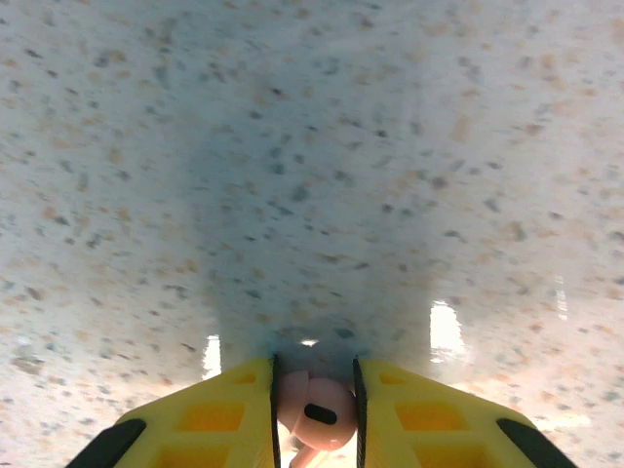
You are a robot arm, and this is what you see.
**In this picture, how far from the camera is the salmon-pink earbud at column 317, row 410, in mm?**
86 millimetres

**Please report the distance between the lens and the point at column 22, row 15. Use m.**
0.073 metres

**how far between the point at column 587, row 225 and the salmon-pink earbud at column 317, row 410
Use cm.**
7.2 centimetres

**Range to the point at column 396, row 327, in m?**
0.091 metres

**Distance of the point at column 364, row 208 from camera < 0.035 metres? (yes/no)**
no

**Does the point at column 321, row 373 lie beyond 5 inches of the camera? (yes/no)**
no

